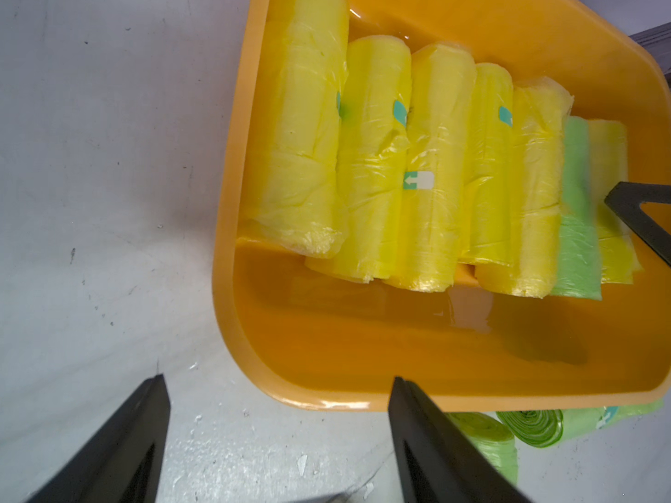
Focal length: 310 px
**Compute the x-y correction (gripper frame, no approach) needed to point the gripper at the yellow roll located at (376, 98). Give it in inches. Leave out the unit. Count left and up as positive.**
[-1.8, 2.7]

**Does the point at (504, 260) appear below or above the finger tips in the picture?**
above

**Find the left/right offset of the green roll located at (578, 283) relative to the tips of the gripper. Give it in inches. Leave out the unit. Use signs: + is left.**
-8.2

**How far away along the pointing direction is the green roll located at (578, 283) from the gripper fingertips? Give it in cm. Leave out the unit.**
11.9

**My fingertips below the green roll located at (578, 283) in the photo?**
yes

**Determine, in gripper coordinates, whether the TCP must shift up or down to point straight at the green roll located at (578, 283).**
down

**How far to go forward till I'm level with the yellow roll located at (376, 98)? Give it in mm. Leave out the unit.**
120

